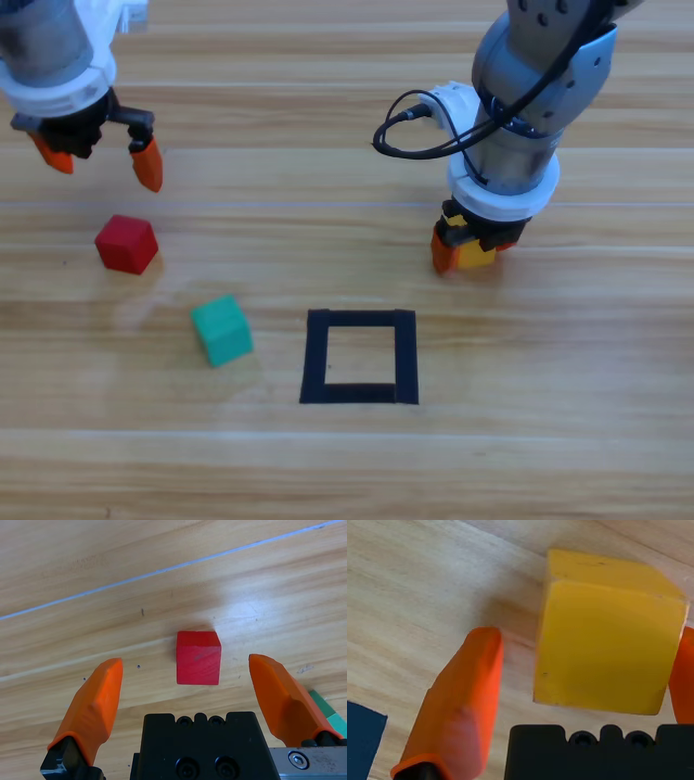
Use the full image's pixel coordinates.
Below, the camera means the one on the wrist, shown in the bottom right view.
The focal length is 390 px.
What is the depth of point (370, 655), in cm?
15.0
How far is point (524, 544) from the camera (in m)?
0.138
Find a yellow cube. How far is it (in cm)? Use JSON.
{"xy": [606, 633], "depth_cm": 10.9}
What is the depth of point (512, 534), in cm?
13.6
